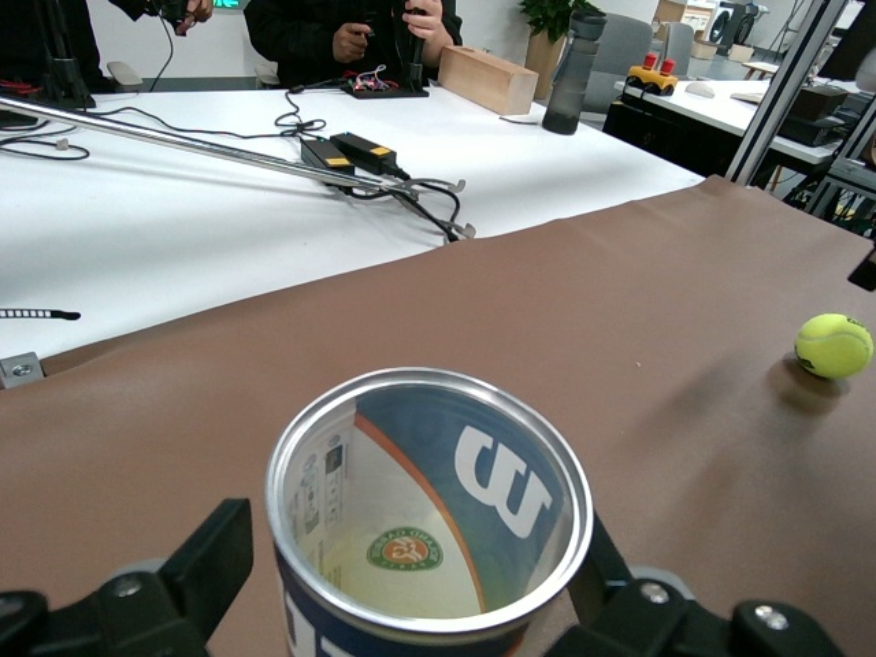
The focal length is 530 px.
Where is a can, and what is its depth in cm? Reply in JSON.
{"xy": [430, 505], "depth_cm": 16.9}
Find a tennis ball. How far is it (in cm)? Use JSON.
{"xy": [831, 345], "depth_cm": 53.6}
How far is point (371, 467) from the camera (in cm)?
16.3
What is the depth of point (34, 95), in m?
0.780
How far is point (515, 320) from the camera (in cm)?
54.8
